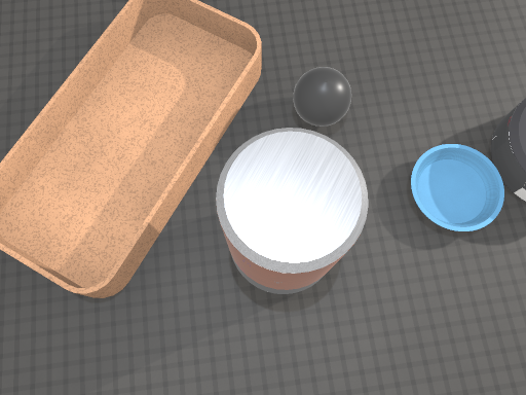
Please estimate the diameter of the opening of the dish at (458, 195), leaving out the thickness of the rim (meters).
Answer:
0.060
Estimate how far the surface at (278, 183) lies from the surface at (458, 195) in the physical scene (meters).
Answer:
0.175
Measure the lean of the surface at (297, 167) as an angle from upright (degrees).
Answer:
90
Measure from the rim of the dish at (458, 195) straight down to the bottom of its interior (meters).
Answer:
0.010
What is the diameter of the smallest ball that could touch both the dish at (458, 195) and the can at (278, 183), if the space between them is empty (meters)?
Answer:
0.060
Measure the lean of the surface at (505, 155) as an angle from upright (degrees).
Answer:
0
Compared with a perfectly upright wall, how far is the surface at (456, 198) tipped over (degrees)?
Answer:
90
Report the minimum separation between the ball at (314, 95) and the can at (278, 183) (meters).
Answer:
0.050
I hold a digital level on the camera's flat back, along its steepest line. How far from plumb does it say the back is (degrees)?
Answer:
72
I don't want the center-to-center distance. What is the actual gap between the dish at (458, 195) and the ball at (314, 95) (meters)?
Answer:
0.062
